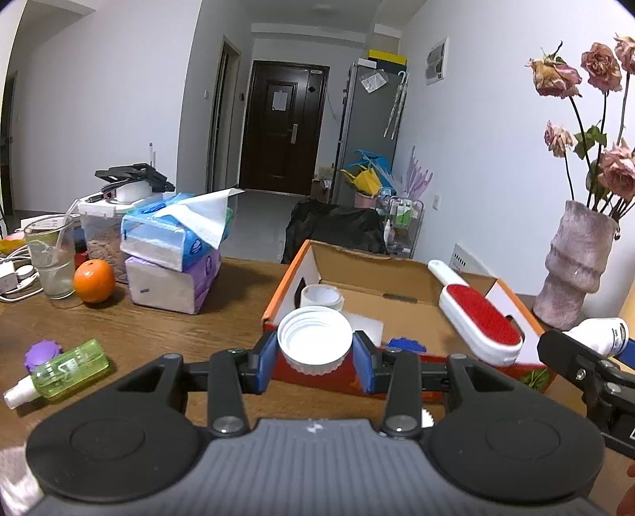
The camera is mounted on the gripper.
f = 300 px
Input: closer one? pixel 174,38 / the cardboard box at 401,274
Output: cardboard box at 401,274
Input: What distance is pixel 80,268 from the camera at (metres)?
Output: 0.309
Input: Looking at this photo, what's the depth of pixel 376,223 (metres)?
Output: 1.501
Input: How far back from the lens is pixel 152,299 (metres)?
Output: 0.341
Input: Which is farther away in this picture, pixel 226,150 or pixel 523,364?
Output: pixel 226,150
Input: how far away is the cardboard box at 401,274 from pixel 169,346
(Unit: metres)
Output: 0.346
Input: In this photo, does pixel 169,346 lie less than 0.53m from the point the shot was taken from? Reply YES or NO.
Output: YES.
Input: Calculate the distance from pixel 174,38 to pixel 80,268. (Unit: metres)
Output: 2.651
